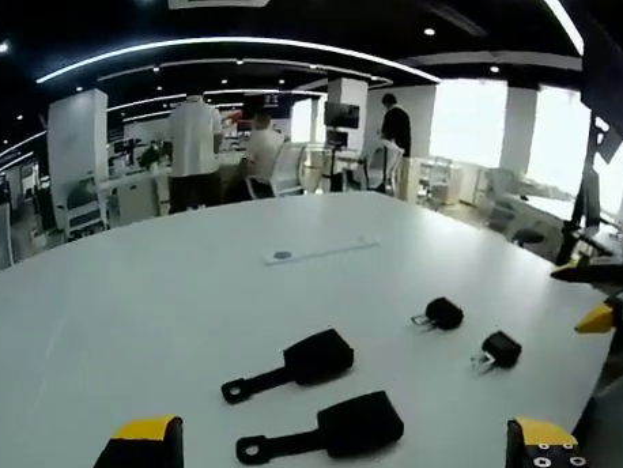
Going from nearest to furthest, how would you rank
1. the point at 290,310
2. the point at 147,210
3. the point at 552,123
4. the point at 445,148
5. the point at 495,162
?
the point at 290,310
the point at 147,210
the point at 552,123
the point at 495,162
the point at 445,148

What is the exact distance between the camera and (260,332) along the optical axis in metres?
0.362

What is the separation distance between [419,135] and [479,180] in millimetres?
1926

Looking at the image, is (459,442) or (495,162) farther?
(495,162)

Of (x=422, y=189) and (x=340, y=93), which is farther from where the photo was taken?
(x=340, y=93)

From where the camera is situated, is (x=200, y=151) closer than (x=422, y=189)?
Yes

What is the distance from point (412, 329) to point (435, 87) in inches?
234.65

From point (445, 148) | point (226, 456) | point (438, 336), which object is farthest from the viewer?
point (445, 148)

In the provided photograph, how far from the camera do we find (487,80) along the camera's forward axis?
12.974ft

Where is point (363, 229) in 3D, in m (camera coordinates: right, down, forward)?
(0.135, -0.013, 0.743)

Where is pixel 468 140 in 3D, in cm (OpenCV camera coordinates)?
(271.9, -178.7, 445.0)

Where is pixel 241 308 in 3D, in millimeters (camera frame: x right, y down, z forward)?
(-106, 108, 414)

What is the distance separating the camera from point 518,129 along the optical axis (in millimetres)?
3643

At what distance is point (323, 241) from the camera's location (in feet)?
2.157

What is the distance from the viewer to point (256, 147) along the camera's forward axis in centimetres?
264.4

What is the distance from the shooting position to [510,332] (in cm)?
35.0

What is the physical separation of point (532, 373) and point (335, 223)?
596 mm

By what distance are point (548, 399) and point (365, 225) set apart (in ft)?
2.022

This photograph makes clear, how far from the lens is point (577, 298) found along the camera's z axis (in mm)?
439

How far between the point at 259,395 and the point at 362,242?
454mm

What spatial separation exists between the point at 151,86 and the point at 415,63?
5.421 meters

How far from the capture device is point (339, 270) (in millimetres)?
532

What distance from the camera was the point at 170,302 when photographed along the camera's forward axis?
421mm
